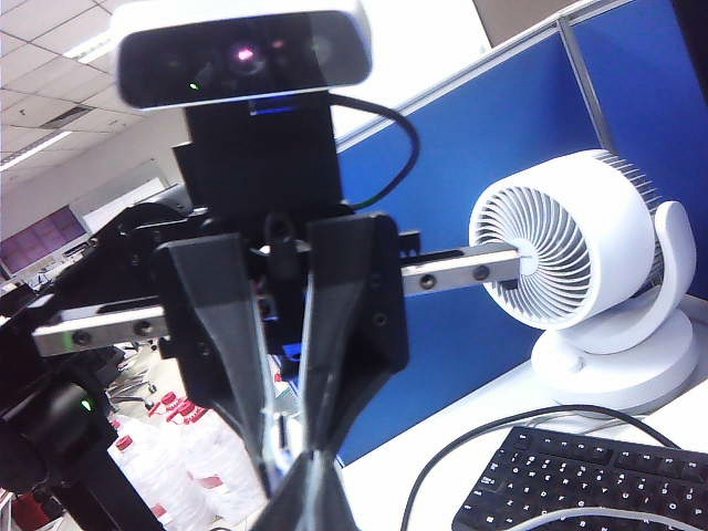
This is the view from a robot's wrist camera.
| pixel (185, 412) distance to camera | 183.3 cm. |
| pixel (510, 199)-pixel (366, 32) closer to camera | Pixel (366, 32). |
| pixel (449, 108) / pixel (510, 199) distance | 17.1 cm. |
